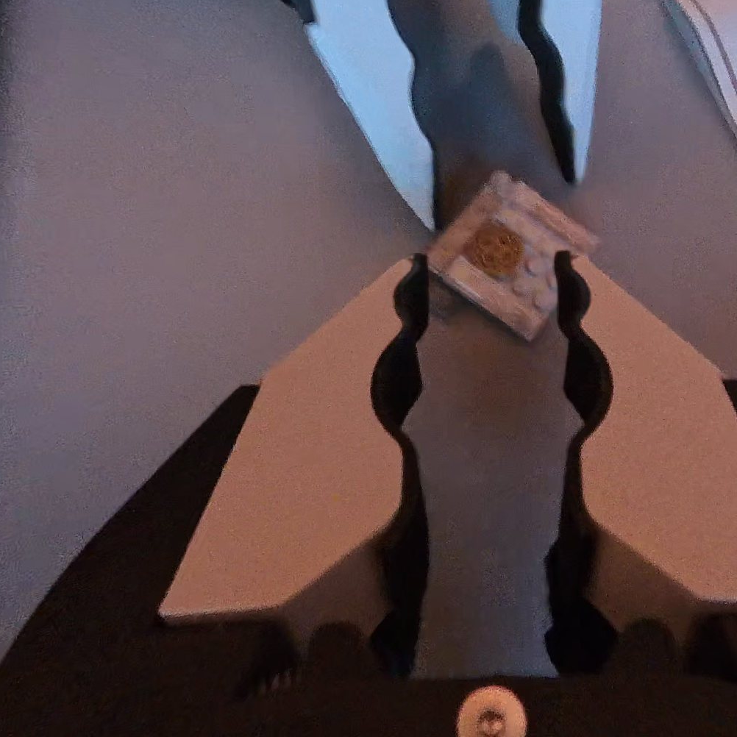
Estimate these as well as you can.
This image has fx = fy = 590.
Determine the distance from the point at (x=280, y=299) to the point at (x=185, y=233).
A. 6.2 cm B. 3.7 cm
B
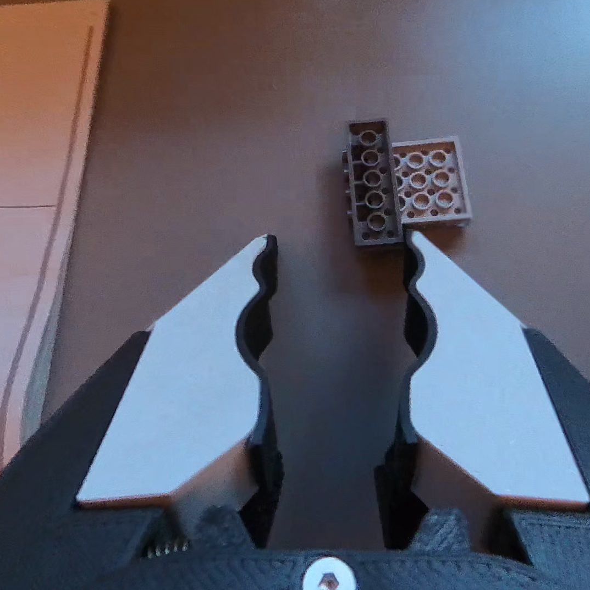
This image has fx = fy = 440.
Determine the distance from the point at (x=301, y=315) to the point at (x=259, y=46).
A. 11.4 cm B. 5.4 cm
A
